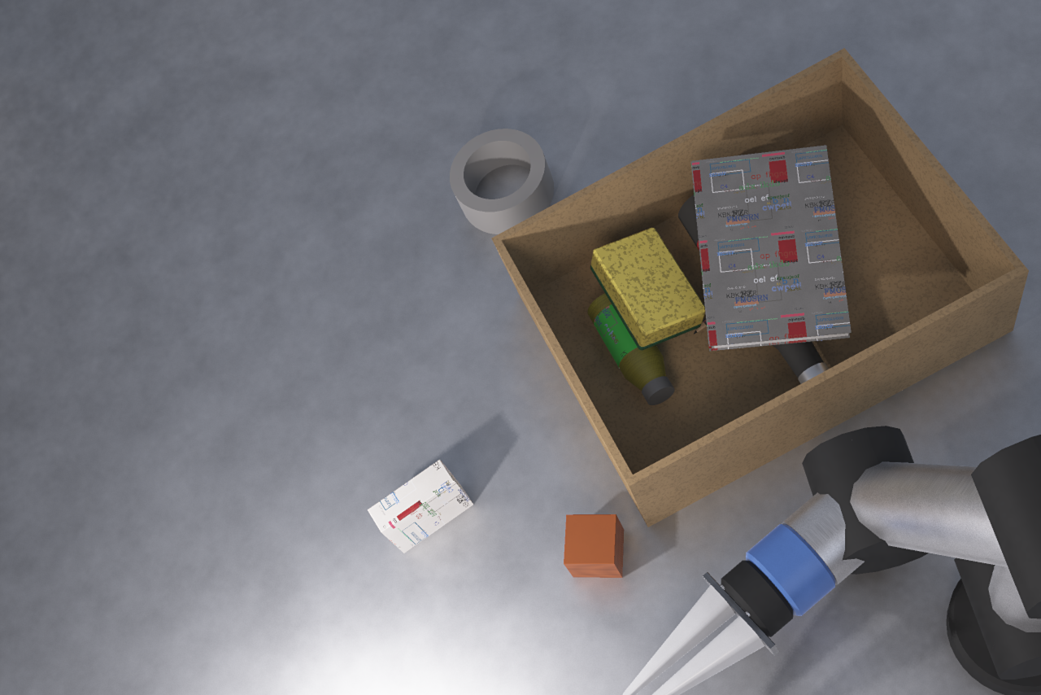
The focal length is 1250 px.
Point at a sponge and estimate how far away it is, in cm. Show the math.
Pixel: (647, 288)
Edges: (619, 240), (676, 335)
Size in the image = √((676 - 619)² + (335 - 240)²) = 111 px
Actual size ≈ 11.4 cm
Distance from the camera = focal length · actual size / size in the image = 1250 · 11.4 / 111 = 128.4 cm
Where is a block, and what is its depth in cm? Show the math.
Pixel: (594, 546)
Edges: (593, 514), (593, 577)
Size in the image = 577 - 514 = 63 px
Actual size ≈ 5.9 cm
Distance from the camera = focal length · actual size / size in the image = 1250 · 5.9 / 63 = 117.1 cm
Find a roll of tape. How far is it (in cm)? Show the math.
Pixel: (491, 158)
Edges: (458, 200), (544, 155)
Size in the image = √((544 - 458)² + (200 - 155)²) = 97 px
Actual size ≈ 10.5 cm
Distance from the camera = focal length · actual size / size in the image = 1250 · 10.5 / 97 = 135.3 cm
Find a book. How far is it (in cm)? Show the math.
Pixel: (769, 249)
Edges: (700, 257), (839, 241)
Size in the image = √((839 - 700)² + (257 - 241)²) = 140 px
Actual size ≈ 13.0 cm
Distance from the camera = focal length · actual size / size in the image = 1250 · 13.0 / 140 = 116.1 cm
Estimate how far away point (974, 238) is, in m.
1.157
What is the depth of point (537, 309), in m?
1.198
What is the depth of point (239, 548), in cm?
129.6
